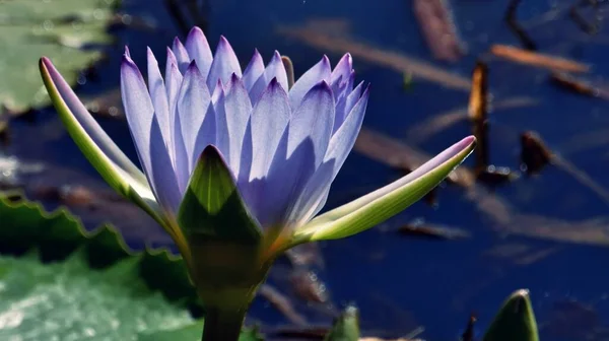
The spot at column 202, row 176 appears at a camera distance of 388 millimeters.
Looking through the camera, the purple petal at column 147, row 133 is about 407 millimeters away.
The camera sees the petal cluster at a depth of 397 millimeters.
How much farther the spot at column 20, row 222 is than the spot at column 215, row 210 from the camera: 179 millimeters.
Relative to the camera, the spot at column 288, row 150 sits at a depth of 400 millimeters.
